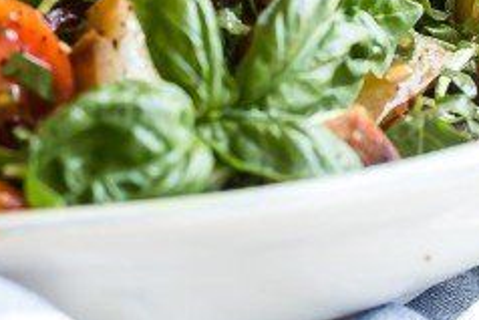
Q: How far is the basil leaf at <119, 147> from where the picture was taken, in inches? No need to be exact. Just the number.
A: 17
